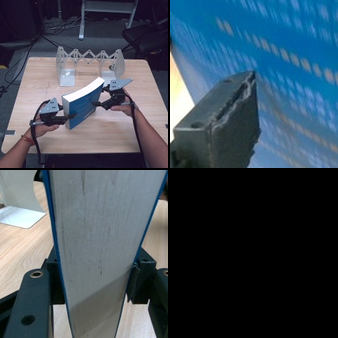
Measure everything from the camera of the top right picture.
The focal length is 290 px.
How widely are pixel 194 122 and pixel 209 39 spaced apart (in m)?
0.069

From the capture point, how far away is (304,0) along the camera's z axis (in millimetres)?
78

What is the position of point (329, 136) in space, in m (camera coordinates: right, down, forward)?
(0.027, 0.019, 0.103)

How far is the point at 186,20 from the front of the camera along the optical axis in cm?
14.0

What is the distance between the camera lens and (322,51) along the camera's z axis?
0.085m

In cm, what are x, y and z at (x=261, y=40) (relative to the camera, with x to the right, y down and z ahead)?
(0.3, -1.6, 10.7)

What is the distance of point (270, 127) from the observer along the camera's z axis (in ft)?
0.484

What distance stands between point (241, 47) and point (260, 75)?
0.020 m

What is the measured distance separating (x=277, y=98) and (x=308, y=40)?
2.6cm

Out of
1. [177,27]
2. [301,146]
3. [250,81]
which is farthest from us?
[177,27]

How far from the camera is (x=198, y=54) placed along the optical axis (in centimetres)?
15.6

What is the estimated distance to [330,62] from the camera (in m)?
0.085

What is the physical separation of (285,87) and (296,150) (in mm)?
57

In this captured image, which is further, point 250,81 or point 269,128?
point 269,128

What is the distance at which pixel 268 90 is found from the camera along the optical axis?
106mm

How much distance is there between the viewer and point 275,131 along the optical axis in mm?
147

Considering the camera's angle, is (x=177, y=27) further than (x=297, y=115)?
Yes

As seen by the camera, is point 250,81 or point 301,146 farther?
point 301,146

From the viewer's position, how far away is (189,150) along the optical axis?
0.237 ft

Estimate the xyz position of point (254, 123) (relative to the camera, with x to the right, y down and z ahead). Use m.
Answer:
(0.001, 0.012, 0.093)

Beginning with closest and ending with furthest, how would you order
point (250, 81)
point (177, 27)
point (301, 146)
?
point (250, 81)
point (301, 146)
point (177, 27)

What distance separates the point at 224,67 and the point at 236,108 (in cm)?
6.3

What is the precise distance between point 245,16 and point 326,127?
0.048 m
